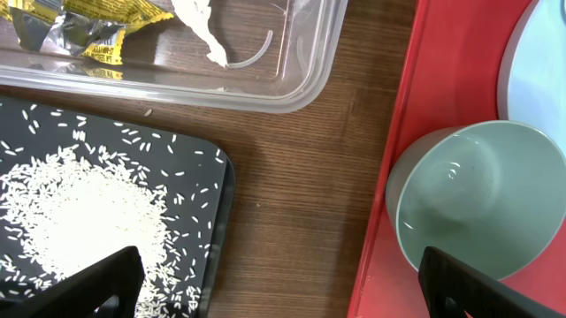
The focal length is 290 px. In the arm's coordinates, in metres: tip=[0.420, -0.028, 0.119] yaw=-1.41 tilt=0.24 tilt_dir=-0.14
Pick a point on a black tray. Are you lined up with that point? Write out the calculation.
Black tray: pixel (210, 166)
Going straight down, the gripper lands at: (270, 165)
Error right in the image ≈ -0.044 m
Error up in the image ≈ 0.001 m
Image right, in the arm's axes = (cos(yaw), sin(yaw)) = (cos(-1.41), sin(-1.41)) = (0.160, -0.987)
Image up, in the arm's axes = (-sin(yaw), cos(yaw)) = (0.987, 0.160)
Move = error right * image right + error up * image up = -0.044 * (0.160, -0.987) + 0.001 * (0.987, 0.160) = (-0.006, 0.044) m
Target = tip + move = (0.420, -0.028) + (-0.006, 0.044) = (0.414, 0.016) m
Length of the move = sqrt((-0.006)^2 + 0.044^2) = 0.044 m
Lined up (within 0.02 m)? 0.044 >= 0.02, so no
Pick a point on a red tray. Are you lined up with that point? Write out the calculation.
Red tray: pixel (462, 29)
Going straight down, the gripper lands at: (270, 165)
Error right in the image ≈ 0.140 m
Error up in the image ≈ 0.102 m
Image right, in the arm's axes = (cos(yaw), sin(yaw)) = (cos(-1.41), sin(-1.41)) = (0.160, -0.987)
Image up, in the arm's axes = (-sin(yaw), cos(yaw)) = (0.987, 0.160)
Move = error right * image right + error up * image up = 0.140 * (0.160, -0.987) + 0.102 * (0.987, 0.160) = (0.123, -0.122) m
Target = tip + move = (0.420, -0.028) + (0.123, -0.122) = (0.543, -0.150) m
Length of the move = sqrt(0.123^2 + (-0.122)^2) = 0.173 m
Lined up (within 0.02 m)? 0.173 >= 0.02, so no
